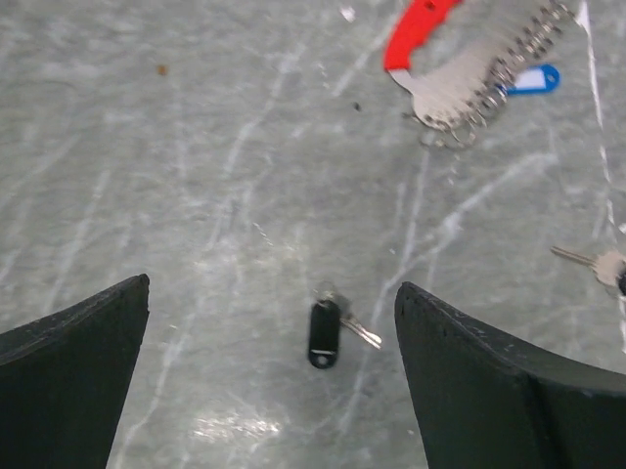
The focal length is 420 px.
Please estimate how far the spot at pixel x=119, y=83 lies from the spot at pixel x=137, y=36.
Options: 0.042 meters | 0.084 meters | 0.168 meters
0.042 meters
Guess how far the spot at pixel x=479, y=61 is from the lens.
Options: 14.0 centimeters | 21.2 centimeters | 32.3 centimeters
32.3 centimeters
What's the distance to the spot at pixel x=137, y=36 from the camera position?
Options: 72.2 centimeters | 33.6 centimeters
33.6 centimeters
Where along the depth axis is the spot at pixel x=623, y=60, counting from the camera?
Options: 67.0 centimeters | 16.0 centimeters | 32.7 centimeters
32.7 centimeters
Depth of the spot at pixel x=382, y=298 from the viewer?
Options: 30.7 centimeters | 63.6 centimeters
30.7 centimeters
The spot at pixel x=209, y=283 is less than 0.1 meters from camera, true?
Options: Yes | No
No
